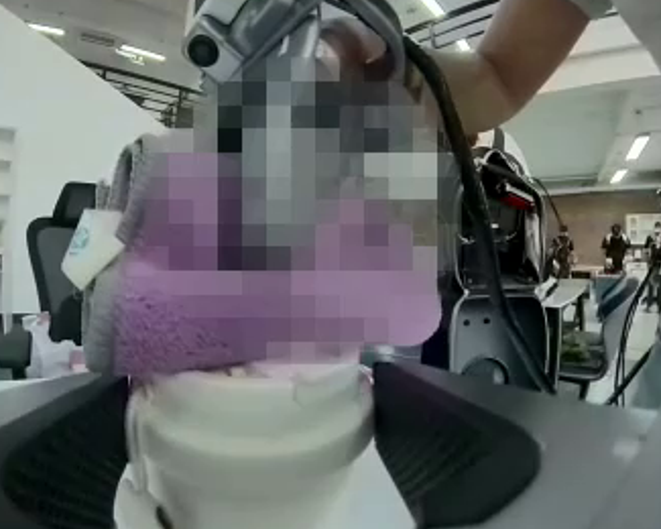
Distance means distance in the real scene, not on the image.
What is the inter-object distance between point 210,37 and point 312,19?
0.191 feet

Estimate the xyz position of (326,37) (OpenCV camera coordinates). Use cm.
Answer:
(0.3, -9.9, 11.5)

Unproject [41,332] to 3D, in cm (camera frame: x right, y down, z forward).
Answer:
(-86.4, 24.5, 68.0)

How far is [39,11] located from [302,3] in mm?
8792

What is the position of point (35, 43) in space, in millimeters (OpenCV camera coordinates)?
(-2848, -2203, 1663)

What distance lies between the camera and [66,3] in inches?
137.93

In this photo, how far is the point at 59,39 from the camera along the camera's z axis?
162.16 inches

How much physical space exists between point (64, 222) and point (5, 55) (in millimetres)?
2850

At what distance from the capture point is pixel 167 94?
458.4 cm

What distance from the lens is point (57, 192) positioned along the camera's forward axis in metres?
2.130

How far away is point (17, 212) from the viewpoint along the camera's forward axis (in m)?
1.821

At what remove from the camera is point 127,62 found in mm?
5571

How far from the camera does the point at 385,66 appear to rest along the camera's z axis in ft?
0.450

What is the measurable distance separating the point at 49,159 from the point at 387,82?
11.029 ft

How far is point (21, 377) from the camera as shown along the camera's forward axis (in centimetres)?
52.0

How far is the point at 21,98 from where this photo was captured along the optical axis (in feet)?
5.514
